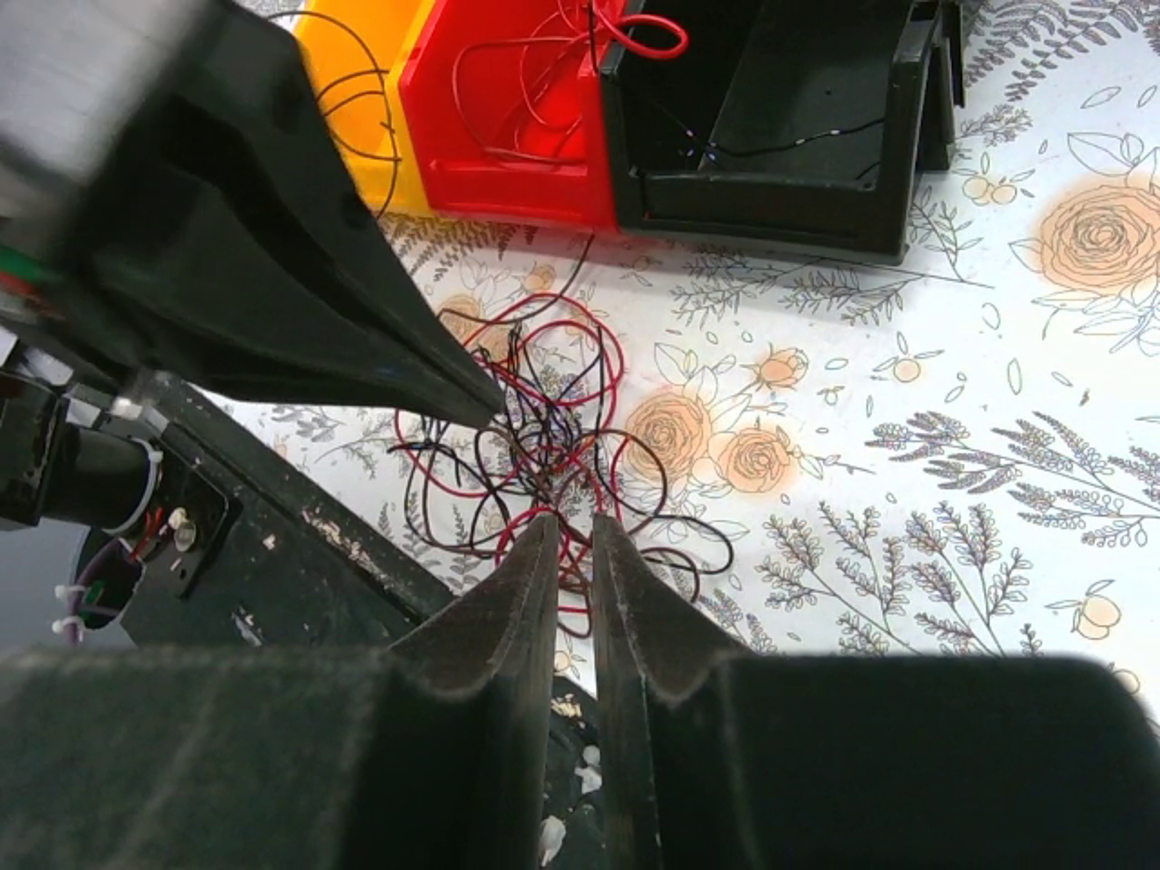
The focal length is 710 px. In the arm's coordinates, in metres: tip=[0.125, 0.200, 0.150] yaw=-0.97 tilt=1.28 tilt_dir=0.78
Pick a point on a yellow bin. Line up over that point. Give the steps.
Yellow bin: at (388, 28)
Going straight down, the gripper lands at: (574, 534)
Offset right in the picture ≈ -0.200 m
Offset up in the picture ≈ 0.372 m
Picture right, in the arm's axes = (cos(yaw), sin(yaw)) = (cos(-0.97), sin(-0.97)) = (0.565, -0.825)
Picture up, in the arm's axes = (-sin(yaw), cos(yaw)) = (0.825, 0.565)
Move = offset right × picture right + offset up × picture up = -0.200 × (0.565, -0.825) + 0.372 × (0.825, 0.565) = (0.194, 0.375) m
Goal = tip + move = (0.125, 0.200) + (0.194, 0.375) = (0.319, 0.575) m
Length of the move = √(0.194² + 0.375²) = 0.422 m
Already lined up (within 0.02 m)? 0.422 ≥ 0.02, so no
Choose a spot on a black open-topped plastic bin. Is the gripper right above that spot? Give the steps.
Black open-topped plastic bin: at (707, 125)
Going straight down, the gripper lands at: (574, 534)
Offset right in the picture ≈ -0.004 m
Offset up in the picture ≈ 0.219 m
Picture right, in the arm's axes = (cos(yaw), sin(yaw)) = (cos(-0.97), sin(-0.97)) = (0.565, -0.825)
Picture up, in the arm's axes = (-sin(yaw), cos(yaw)) = (0.825, 0.565)
Move = offset right × picture right + offset up × picture up = -0.004 × (0.565, -0.825) + 0.219 × (0.825, 0.565) = (0.178, 0.127) m
Goal = tip + move = (0.125, 0.200) + (0.178, 0.127) = (0.303, 0.327) m
Length of the move = √(0.178² + 0.127²) = 0.219 m
Lined up (within 0.02 m)? 0.219 ≥ 0.02, so no
